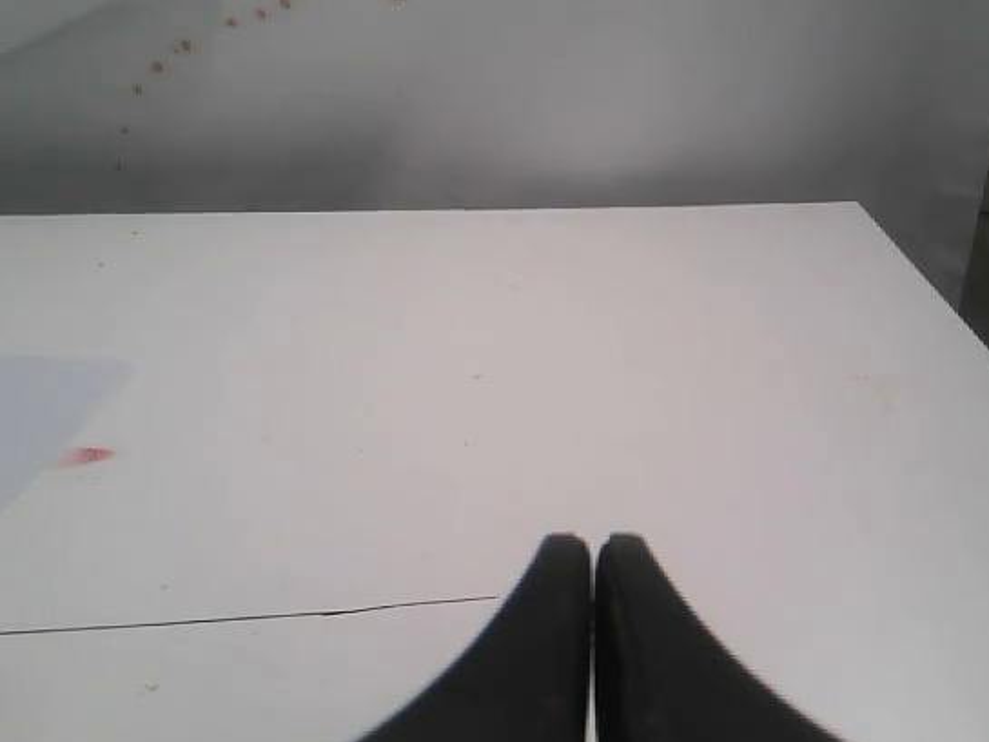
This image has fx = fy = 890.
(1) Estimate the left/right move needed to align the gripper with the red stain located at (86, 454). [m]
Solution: 0.228 to the left
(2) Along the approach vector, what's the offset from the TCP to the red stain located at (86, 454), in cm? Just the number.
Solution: 28.7
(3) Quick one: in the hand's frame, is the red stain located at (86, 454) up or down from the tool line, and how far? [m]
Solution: 0.100 down
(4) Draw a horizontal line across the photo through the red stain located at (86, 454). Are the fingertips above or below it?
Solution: below
